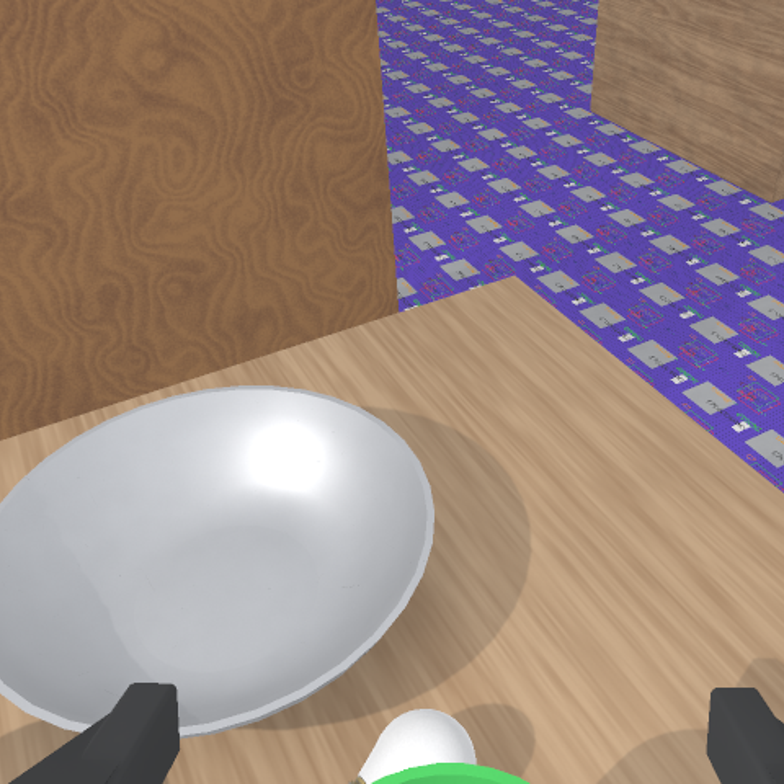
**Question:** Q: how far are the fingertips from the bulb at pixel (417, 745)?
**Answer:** roughly 14.4cm

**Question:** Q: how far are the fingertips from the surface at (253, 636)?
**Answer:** roughly 22.2cm

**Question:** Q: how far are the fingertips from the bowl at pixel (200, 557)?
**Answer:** roughly 26.1cm

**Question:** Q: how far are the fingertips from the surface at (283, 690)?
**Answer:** roughly 18.9cm

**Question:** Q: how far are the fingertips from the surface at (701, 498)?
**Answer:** roughly 28.9cm

